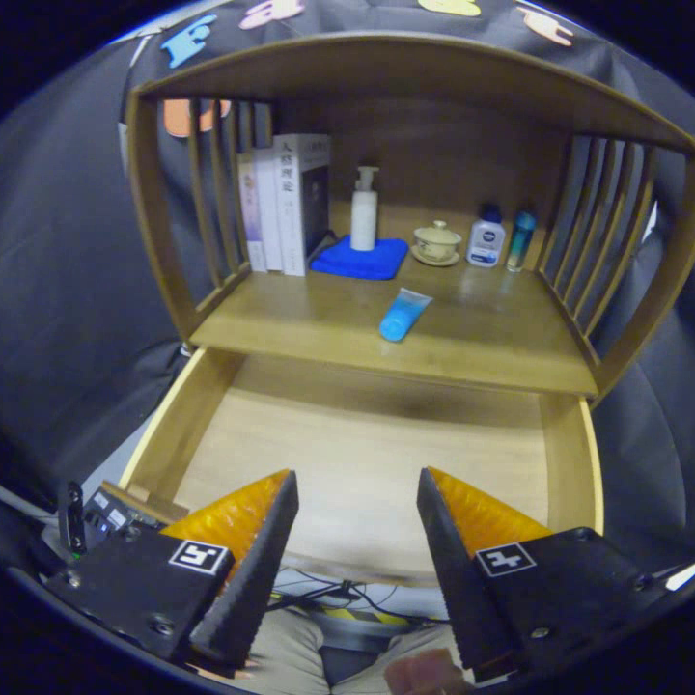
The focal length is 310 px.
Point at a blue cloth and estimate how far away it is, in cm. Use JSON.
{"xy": [373, 264], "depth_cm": 49.0}
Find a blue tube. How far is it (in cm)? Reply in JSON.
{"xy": [407, 307], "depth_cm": 38.5}
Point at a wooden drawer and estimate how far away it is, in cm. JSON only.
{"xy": [262, 413], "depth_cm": 41.9}
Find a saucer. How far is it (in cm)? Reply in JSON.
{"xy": [441, 264], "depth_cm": 51.5}
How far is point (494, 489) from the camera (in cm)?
34.5
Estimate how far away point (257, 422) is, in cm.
40.9
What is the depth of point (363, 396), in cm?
45.4
